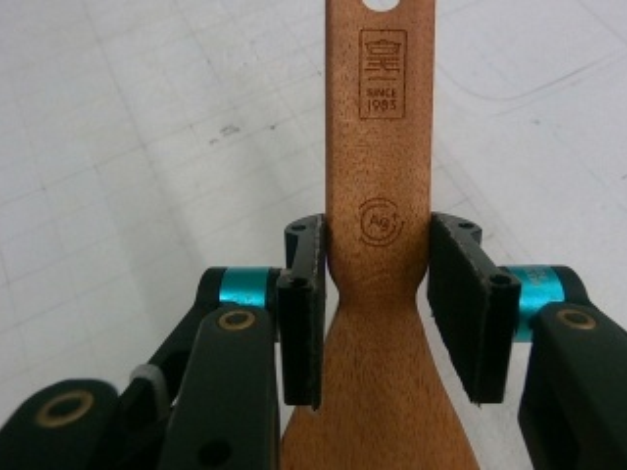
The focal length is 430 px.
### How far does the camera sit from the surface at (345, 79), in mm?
Approx. 91 millimeters.

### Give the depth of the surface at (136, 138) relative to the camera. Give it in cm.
Approx. 20.8 centimeters.

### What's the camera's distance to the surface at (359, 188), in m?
Approx. 0.092 meters.

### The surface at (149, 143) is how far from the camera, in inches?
Approx. 8.1 inches.

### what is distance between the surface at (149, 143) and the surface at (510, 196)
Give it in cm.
Approx. 16.9 centimeters.

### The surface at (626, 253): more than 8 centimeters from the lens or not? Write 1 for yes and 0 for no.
1

